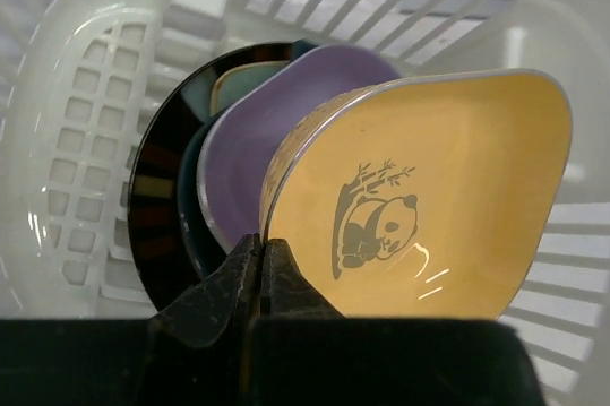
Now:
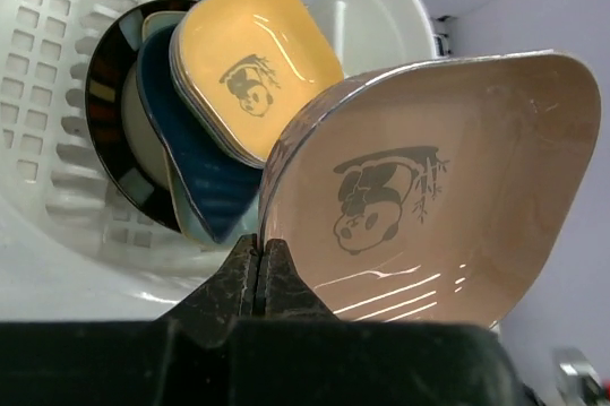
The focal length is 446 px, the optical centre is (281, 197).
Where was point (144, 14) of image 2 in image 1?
[218, 72]
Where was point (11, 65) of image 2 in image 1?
[64, 142]
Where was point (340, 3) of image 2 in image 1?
[515, 33]
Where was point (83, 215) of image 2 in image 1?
hidden
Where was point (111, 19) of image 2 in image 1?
[176, 82]
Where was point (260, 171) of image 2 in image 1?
hidden
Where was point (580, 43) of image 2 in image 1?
out of view
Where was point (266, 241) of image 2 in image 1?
on the gripper
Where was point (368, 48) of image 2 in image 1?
hidden
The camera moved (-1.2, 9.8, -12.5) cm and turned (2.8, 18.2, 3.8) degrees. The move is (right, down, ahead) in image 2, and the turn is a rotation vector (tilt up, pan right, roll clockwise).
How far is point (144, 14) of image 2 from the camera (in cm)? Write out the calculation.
Match in image 1: (218, 72)
Lens distortion: small
Corrected for the turn = (218, 72) rotated by (-2.8, -18.2, -3.8) degrees = (55, 93)
Parallax in x = 55 - 144 = -89 px
Pixels from centre = 55 - 281 = -226 px
Depth = (focal length · move right - pixels from centre · move ahead) / parallax = (446 · (-1.2) - (-226) · (-12.5)) / (-89) = (-535.2 - 2825) / (-89) = -3360.2 / (-89) = 37.8 cm
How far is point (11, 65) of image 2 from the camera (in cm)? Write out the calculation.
Match in image 1: (64, 142)
Lens distortion: small
Corrected for the turn = (64, 142) rotated by (-2.8, -18.2, -3.8) degrees = (-154, 177)
Parallax in x = -154 - 11 = -165 px
Pixels from centre = -154 - 281 = -435 px
Depth = (focal length · move right - pixels from centre · move ahead) / parallax = (446 · (-1.2) - (-435) · (-12.5)) / (-165) = (-535.2 - 5437.5) / (-165) = -5972.7 / (-165) = 36.2 cm
